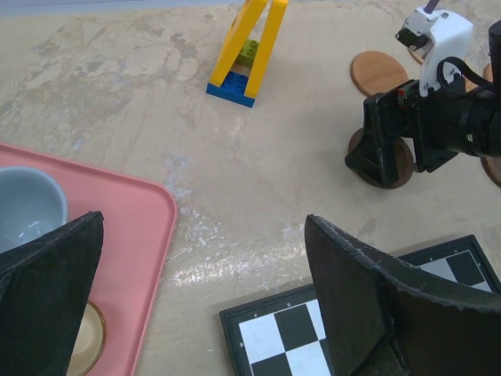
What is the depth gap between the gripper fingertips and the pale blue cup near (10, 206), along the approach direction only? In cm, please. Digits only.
9.6
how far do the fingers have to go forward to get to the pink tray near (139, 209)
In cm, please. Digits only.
13.6
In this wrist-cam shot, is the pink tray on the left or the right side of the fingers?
left
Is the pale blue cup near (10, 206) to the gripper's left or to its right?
left
